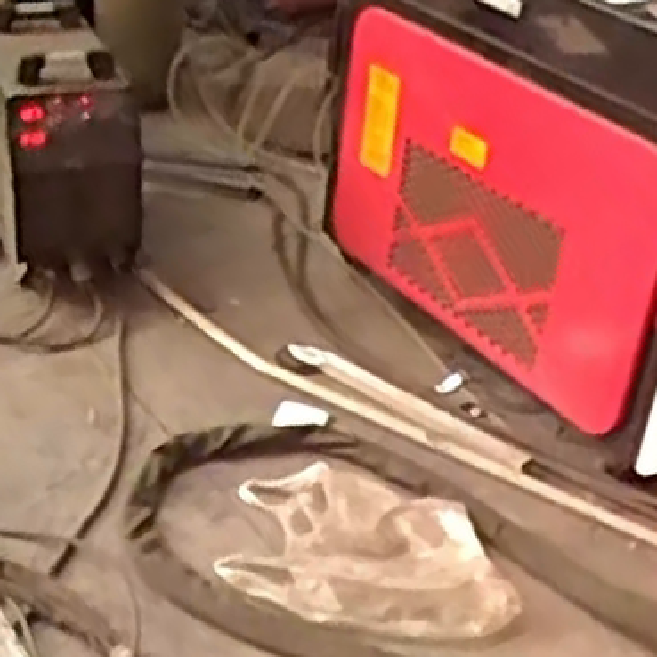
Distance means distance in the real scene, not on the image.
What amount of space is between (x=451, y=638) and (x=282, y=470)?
42.8cm

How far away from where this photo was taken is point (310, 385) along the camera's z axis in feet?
7.505

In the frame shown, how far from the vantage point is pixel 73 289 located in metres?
2.452

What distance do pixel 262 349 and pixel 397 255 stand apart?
0.314 m

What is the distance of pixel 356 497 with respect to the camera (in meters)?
1.930

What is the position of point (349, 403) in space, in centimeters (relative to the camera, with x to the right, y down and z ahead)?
(3.7, 13.1, 223.0)

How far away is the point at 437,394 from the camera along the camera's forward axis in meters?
2.312

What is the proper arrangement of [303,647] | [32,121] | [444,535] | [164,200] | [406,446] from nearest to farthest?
[303,647] → [444,535] → [406,446] → [32,121] → [164,200]

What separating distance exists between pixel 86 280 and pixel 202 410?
18.83 inches

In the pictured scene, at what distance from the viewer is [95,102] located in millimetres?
2439

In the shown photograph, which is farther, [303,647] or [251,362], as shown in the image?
[251,362]

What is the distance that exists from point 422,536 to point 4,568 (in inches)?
24.02

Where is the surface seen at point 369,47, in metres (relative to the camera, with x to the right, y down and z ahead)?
(0.070, -0.486, 2.231)

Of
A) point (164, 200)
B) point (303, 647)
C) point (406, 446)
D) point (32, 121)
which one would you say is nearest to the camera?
point (303, 647)

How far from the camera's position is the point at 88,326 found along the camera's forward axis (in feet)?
7.955

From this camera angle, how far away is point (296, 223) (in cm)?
292.2

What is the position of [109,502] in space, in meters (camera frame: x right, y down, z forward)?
(-0.333, 0.266, 1.913)

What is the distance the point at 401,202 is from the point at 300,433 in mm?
538

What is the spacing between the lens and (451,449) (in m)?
2.105

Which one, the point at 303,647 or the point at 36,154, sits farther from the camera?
the point at 36,154

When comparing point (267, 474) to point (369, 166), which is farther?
point (369, 166)

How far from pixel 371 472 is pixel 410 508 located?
0.106 meters

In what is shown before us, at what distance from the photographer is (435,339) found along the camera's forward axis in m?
2.485
